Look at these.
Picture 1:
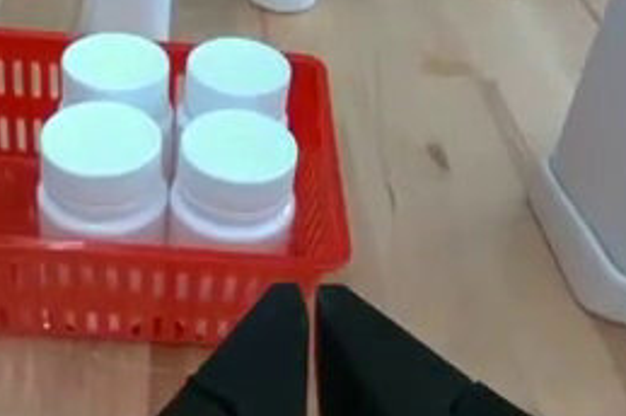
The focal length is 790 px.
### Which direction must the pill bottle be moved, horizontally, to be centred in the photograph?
right

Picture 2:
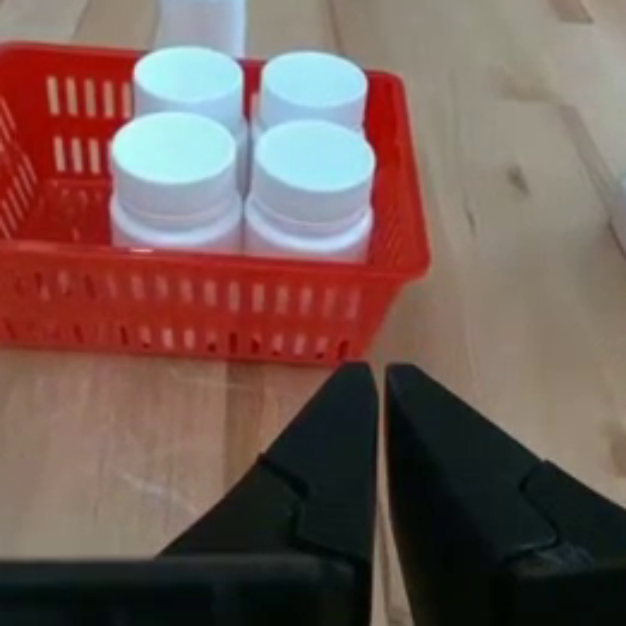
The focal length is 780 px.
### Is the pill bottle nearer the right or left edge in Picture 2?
left

